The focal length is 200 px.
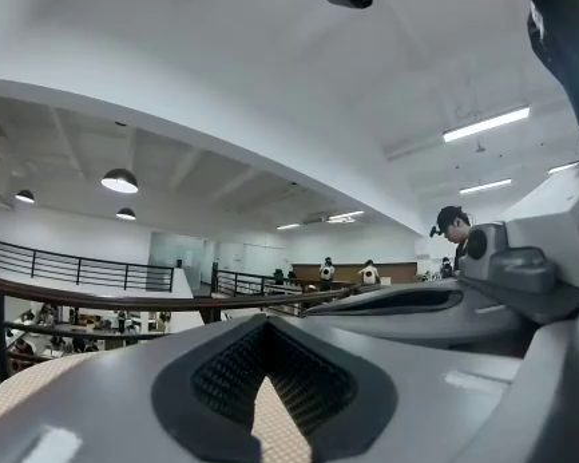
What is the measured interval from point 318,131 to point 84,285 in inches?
317.65

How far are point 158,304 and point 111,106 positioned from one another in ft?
4.57

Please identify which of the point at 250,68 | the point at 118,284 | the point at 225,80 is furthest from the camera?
the point at 118,284

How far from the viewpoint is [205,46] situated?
4.819 ft

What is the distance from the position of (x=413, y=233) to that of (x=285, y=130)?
16.260ft

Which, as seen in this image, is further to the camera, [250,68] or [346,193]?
[346,193]

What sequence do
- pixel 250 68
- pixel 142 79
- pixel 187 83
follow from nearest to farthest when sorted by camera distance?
pixel 142 79, pixel 187 83, pixel 250 68

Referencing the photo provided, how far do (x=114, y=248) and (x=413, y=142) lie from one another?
930.1 cm

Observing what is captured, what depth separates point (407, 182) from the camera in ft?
17.45

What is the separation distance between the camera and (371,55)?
2.19 meters

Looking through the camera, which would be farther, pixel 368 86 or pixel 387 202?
pixel 387 202

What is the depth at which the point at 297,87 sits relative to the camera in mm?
2387

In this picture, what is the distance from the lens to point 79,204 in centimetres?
442.3

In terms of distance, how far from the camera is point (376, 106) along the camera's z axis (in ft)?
10.19

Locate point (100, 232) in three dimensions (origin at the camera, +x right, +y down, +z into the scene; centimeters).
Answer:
(-643.3, 11.7, 517.5)

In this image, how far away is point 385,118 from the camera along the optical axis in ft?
10.99

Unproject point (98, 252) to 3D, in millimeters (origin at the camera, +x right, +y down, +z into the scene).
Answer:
(-6420, 816, 5049)

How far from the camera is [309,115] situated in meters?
2.46

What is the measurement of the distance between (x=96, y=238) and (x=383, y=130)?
8881 millimetres

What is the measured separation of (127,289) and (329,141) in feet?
25.19

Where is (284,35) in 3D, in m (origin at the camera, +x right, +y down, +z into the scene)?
(0.008, -2.548, 1.956)

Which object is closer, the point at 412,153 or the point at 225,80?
the point at 225,80

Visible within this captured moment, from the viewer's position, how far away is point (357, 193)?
2.95m
